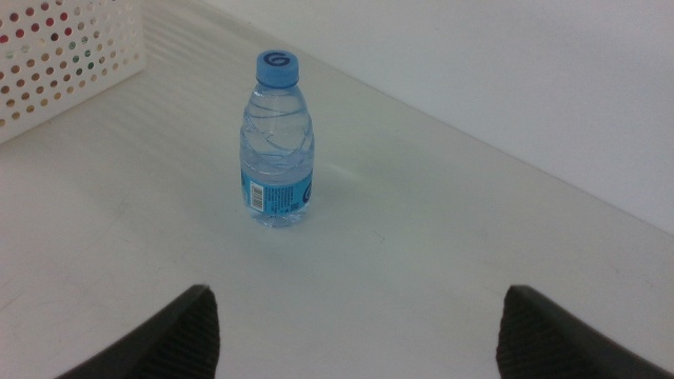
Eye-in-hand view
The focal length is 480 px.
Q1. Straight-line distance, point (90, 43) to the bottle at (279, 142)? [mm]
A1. 294 millimeters

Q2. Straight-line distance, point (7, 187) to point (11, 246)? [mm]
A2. 75 millimeters

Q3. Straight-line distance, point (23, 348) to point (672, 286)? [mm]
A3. 566 millimeters

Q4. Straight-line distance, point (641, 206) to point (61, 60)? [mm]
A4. 640 millimeters

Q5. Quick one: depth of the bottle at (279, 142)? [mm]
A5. 381 millimeters

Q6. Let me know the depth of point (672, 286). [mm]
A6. 460 millimeters

